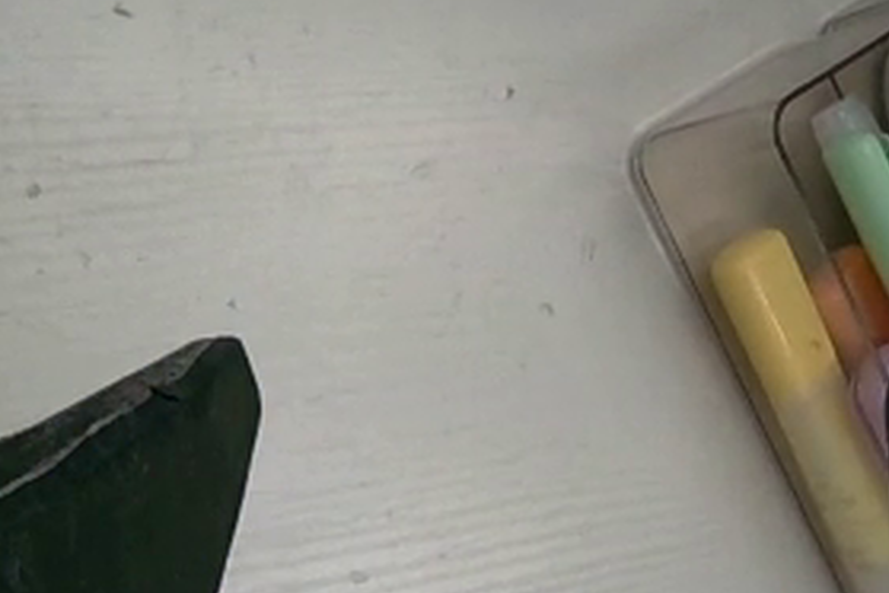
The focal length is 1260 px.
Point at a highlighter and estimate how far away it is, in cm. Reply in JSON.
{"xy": [756, 278], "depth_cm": 32.8}
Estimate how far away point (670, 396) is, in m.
0.335
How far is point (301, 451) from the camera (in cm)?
28.1
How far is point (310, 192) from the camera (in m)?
0.288
